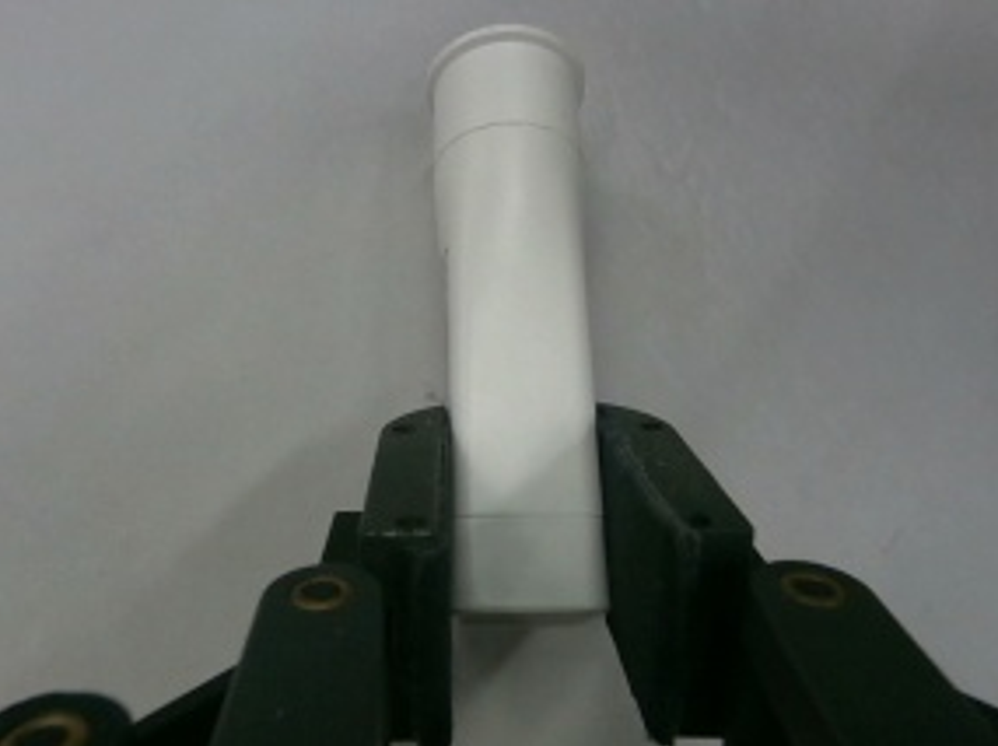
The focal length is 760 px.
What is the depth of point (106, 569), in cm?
11.2
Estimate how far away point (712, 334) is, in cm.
13.9
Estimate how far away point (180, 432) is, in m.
0.121
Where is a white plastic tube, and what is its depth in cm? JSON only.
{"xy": [506, 75], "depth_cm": 9.8}
